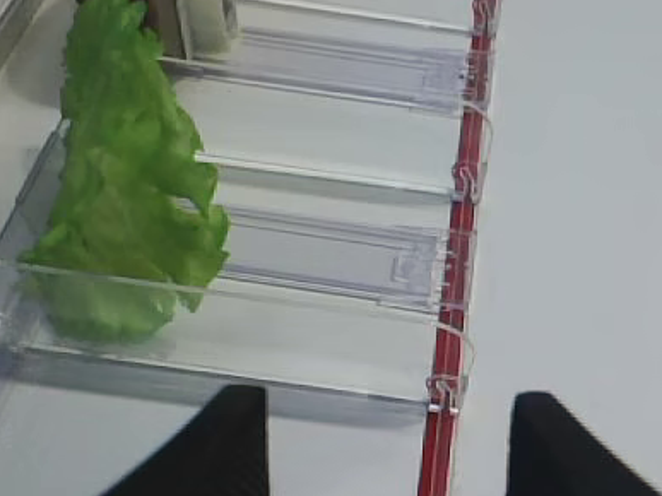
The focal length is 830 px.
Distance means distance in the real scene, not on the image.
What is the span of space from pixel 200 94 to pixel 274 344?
145 millimetres

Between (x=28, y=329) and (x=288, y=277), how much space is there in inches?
3.92

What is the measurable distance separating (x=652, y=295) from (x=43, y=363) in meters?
0.242

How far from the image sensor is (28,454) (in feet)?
0.983

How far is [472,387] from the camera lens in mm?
315

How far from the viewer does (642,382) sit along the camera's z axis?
1.037 ft

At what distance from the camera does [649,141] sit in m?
0.396

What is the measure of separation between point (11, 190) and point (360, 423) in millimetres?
183

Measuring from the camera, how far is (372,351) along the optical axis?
0.324m

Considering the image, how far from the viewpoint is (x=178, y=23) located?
387mm

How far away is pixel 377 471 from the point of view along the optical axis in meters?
0.294

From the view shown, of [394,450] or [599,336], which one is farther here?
[599,336]

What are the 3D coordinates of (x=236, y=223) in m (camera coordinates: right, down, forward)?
(-0.040, -0.011, 0.361)

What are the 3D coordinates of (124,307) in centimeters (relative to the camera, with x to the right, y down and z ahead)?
(-7.5, 2.2, 31.4)

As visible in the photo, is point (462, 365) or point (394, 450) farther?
point (462, 365)

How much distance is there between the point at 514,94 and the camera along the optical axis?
1.358ft

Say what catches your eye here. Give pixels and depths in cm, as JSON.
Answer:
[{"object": "red strip", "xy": [438, 474], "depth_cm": 29.3}, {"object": "lettuce", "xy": [124, 166], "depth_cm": 28.9}]
